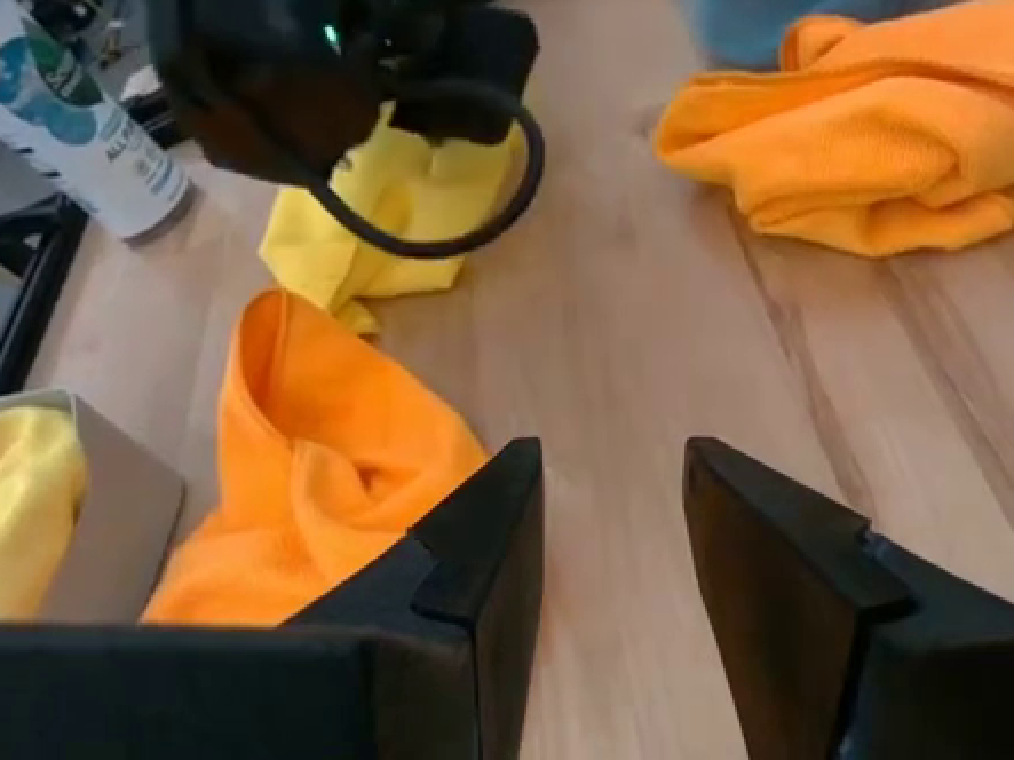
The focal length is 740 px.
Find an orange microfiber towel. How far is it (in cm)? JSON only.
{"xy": [870, 145], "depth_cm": 29.5}
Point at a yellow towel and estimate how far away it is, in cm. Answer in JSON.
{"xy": [422, 188], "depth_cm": 40.1}
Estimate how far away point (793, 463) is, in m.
0.295
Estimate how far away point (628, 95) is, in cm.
46.1
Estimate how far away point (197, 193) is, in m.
0.592
